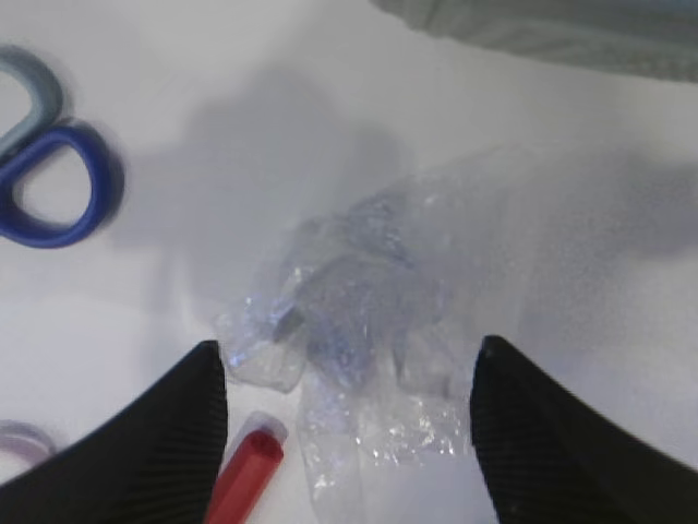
1. Give me the depth of point (175, 334). Answer in inches.
Approx. 5.9 inches
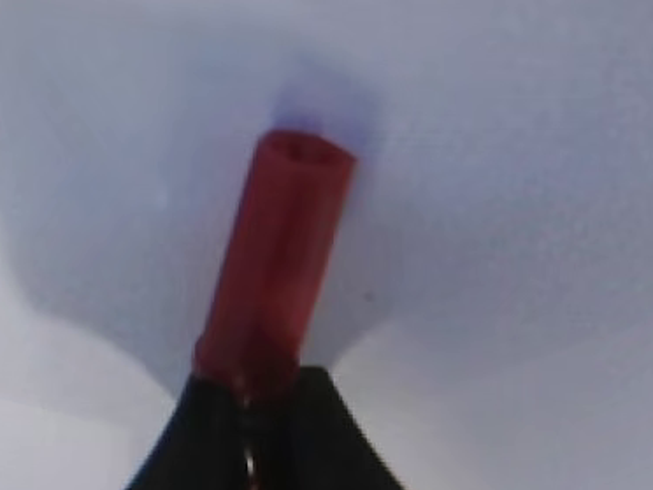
2. Give me the depth of point (574, 195). Answer in inches.
Approx. 4.3 inches
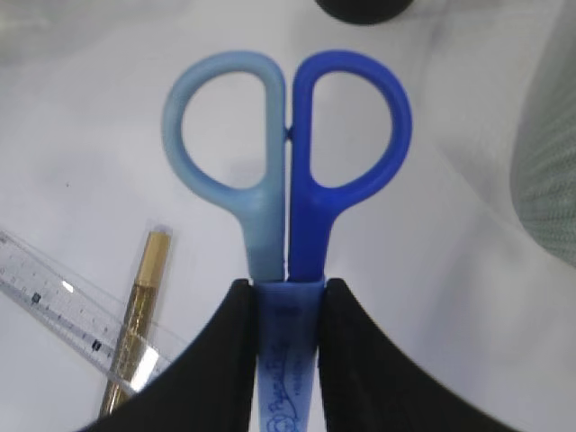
3. Give me the depth of point (431, 120). Answer in inches.
Approx. 11.0 inches
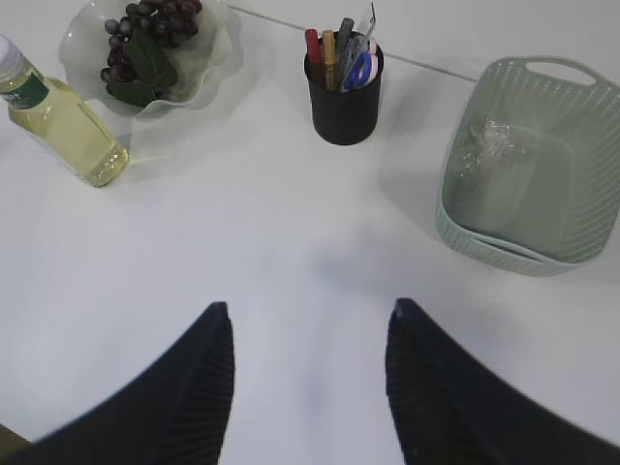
4. Give me the depth of point (151, 435). Answer in inches.
Approx. 2.6 inches
